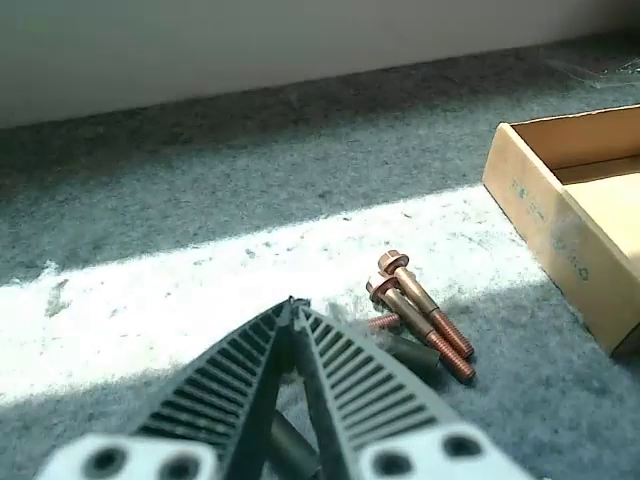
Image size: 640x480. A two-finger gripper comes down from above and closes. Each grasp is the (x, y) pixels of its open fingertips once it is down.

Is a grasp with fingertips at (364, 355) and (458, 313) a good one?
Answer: Yes

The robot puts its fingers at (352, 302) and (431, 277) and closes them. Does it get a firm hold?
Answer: Yes

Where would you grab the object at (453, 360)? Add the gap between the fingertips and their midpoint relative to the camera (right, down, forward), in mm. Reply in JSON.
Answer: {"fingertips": [[344, 369], [464, 289]], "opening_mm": 88, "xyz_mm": [48, 48, 248]}

